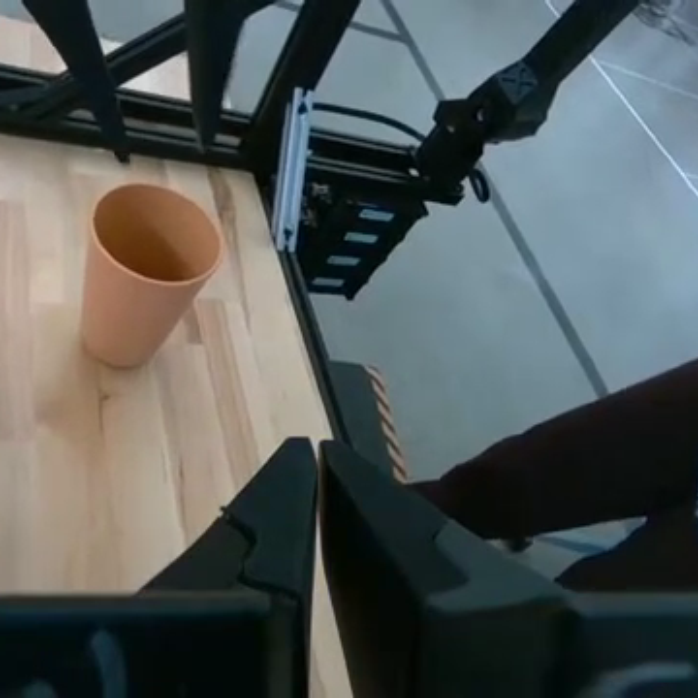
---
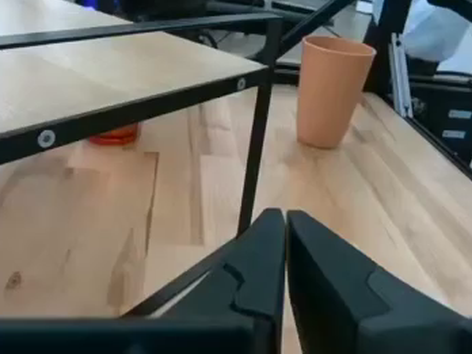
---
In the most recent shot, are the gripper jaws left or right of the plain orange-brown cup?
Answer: Left
